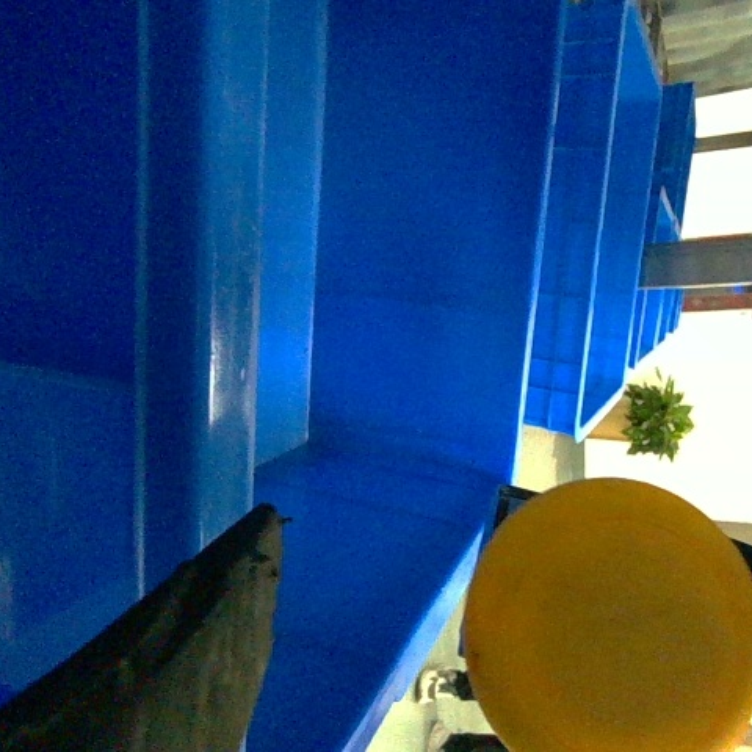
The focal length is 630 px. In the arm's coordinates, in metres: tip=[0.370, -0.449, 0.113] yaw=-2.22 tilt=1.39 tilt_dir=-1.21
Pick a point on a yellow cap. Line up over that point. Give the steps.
Yellow cap: pixel (614, 621)
Where the gripper would land: (211, 534)
Offset right in the image ≈ 0.008 m
Offset up in the image ≈ -0.015 m
Image right, in the arm's axes = (cos(yaw), sin(yaw)) = (cos(-2.22), sin(-2.22)) = (-0.605, -0.797)
Image up, in the arm's axes = (-sin(yaw), cos(yaw)) = (0.797, -0.605)
Move = offset right × image right + offset up × image up = 0.008 × (-0.605, -0.797) + (-0.015) × (0.797, -0.605) = (-0.017, 0.003) m
Target = tip + move = (0.370, -0.449) + (-0.017, 0.003) = (0.353, -0.446) m
Length of the move = √((-0.017)² + 0.003²) = 0.017 m
Lined up already (within 0.02 m)? 0.017 < 0.02, so yes
